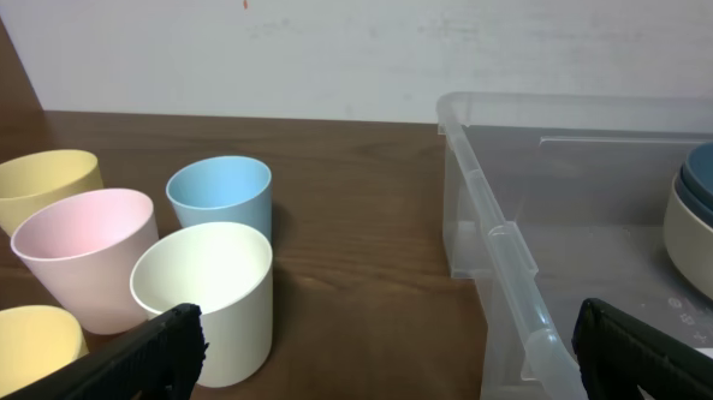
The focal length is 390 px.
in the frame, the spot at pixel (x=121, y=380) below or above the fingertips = below
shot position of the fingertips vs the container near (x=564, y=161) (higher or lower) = lower
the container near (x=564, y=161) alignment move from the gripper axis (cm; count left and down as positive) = [-16, 6]
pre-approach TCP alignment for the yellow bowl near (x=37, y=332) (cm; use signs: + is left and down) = [18, 8]
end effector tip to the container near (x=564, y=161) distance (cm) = 31
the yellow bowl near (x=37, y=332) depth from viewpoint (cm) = 20
